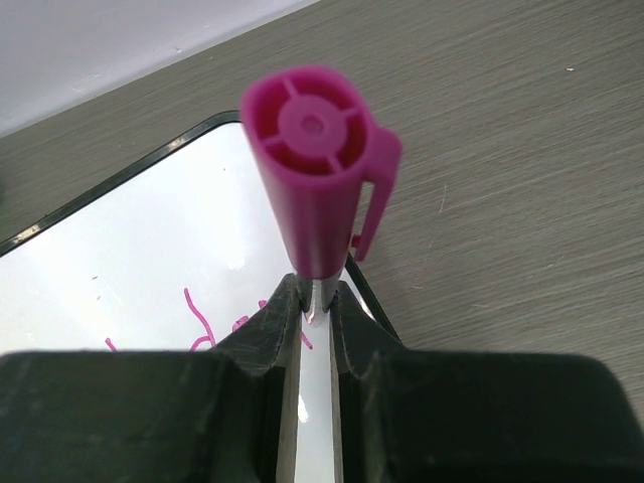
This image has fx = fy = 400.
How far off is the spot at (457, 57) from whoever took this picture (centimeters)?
38.6 cm
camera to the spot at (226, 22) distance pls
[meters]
0.512 m
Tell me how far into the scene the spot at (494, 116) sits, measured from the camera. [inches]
13.8 in
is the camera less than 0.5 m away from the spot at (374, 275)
yes
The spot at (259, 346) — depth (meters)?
0.083 m
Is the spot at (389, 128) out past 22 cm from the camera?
yes
